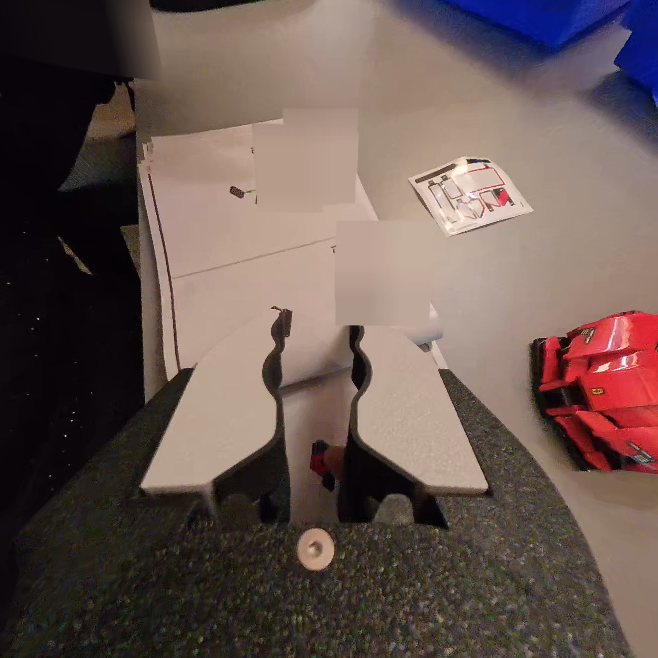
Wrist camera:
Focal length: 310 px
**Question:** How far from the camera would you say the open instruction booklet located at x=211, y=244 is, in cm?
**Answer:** About 18.2 cm

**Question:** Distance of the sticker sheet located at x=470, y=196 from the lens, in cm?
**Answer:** About 20.9 cm

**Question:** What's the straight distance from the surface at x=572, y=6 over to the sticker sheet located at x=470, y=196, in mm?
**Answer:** About 179 mm

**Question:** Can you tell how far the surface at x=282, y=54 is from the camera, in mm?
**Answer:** About 269 mm

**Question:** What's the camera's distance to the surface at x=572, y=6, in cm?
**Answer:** About 24.1 cm

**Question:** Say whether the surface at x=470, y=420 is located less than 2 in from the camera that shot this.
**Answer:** No

